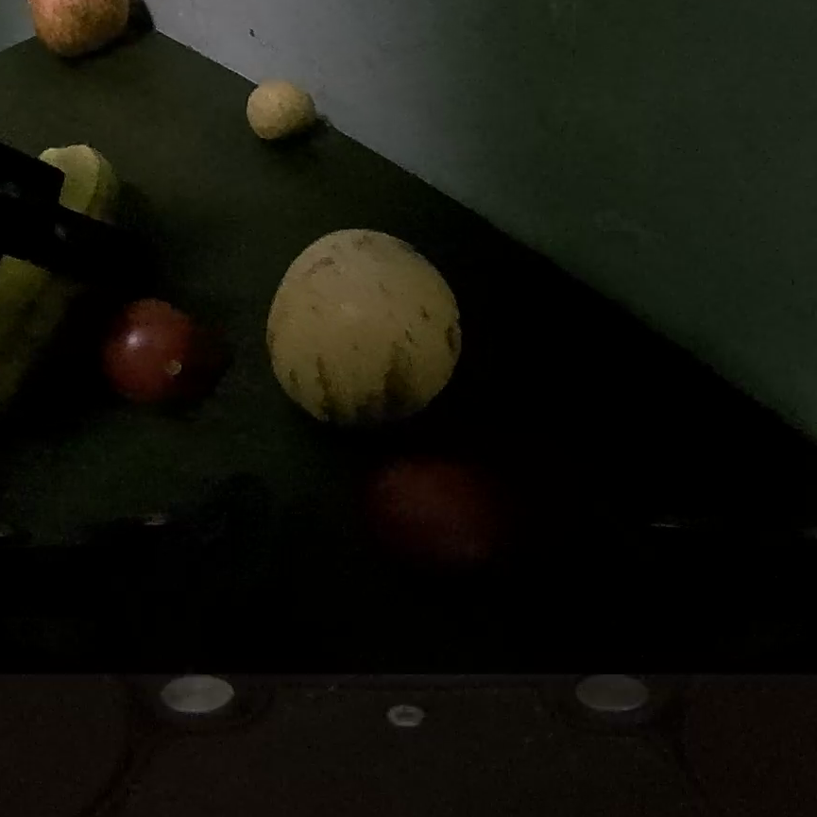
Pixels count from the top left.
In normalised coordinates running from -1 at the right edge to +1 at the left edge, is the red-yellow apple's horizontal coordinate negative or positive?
positive
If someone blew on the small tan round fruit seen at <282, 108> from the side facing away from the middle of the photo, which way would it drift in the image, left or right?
right
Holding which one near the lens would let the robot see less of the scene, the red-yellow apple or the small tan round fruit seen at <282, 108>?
the red-yellow apple
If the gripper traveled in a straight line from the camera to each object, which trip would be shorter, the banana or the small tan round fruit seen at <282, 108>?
the banana
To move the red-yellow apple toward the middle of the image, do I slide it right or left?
right
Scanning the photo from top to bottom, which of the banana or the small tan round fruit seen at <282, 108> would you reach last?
the banana
